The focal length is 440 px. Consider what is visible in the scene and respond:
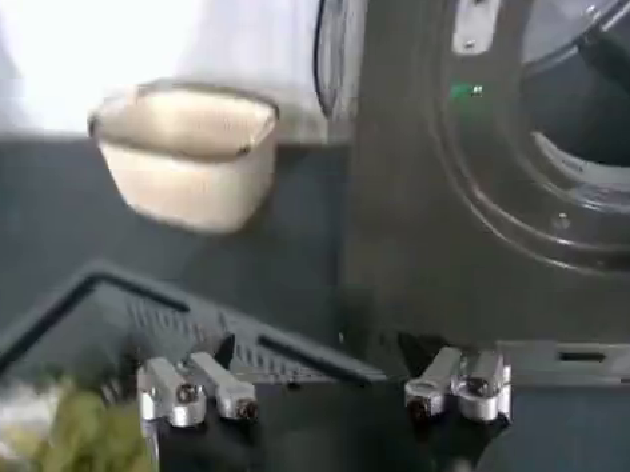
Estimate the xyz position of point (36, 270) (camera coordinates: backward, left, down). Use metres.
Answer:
(-0.929, 0.602, 0.074)

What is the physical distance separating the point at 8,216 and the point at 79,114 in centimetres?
39.8

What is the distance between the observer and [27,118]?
131.2 centimetres

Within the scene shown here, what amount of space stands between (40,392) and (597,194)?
0.679m

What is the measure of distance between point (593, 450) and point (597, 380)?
0.102 meters

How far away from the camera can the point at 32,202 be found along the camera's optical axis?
111.7cm

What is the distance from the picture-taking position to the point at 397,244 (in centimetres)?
55.3

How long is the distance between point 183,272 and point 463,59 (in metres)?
0.702

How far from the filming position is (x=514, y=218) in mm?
534

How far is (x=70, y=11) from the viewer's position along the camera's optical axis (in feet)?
3.709

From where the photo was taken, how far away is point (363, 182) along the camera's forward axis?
1.658ft

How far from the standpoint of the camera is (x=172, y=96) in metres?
1.070

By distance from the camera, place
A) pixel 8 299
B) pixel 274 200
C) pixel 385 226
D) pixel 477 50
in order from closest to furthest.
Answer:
pixel 477 50, pixel 385 226, pixel 8 299, pixel 274 200

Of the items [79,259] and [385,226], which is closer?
[385,226]

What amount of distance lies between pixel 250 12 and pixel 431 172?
85.5cm

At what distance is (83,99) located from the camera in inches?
50.05

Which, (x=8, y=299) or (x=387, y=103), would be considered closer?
(x=387, y=103)

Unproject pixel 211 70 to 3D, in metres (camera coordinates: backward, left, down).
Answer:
(-1.213, 0.287, -0.459)

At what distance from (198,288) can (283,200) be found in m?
0.350

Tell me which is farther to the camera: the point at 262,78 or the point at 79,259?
the point at 262,78

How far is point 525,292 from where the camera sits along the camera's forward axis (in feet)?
1.918

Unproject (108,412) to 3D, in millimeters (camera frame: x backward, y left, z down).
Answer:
(-557, 267, 229)

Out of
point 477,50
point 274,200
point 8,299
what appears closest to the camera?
point 477,50
